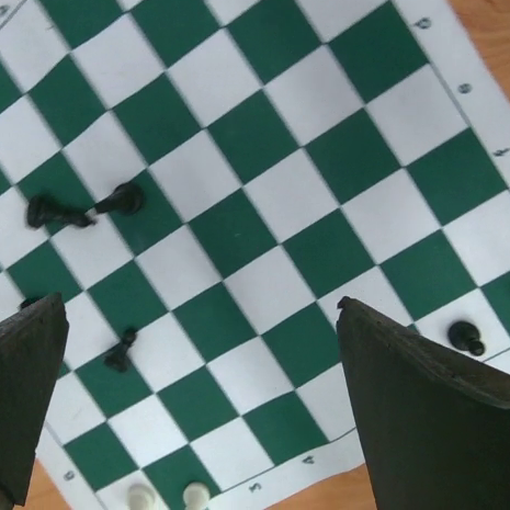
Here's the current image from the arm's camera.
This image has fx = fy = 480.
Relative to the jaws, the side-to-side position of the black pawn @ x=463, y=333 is 14 cm right.
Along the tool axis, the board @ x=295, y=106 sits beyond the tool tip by 13 cm.
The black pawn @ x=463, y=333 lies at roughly 24 cm from the camera.
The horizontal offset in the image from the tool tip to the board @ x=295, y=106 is 5 cm right.
